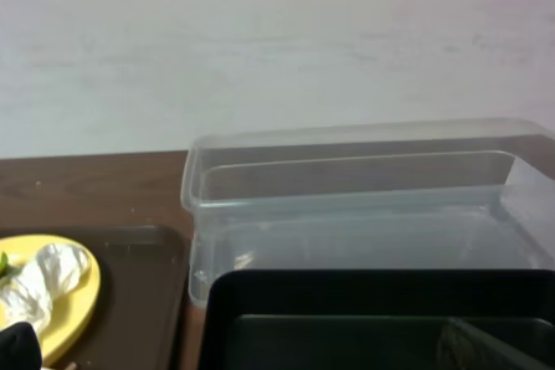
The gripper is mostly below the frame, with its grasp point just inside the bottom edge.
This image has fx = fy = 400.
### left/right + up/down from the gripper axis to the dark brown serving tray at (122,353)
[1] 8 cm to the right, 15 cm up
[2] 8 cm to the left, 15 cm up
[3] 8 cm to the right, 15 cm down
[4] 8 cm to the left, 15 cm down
[4] 8 cm to the left, 15 cm down

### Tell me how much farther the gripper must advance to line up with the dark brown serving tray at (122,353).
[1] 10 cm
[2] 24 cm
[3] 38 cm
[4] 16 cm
[4] 16 cm

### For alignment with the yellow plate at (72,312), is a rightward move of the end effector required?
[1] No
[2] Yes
[1] No

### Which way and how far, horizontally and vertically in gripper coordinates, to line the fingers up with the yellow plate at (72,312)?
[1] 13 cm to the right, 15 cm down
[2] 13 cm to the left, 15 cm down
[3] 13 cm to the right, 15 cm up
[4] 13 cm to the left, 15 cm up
[2] 13 cm to the left, 15 cm down

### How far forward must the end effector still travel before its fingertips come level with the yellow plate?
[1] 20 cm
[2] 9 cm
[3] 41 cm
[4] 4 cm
[1] 20 cm

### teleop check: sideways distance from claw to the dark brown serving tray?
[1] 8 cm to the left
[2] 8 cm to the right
[1] 8 cm to the left

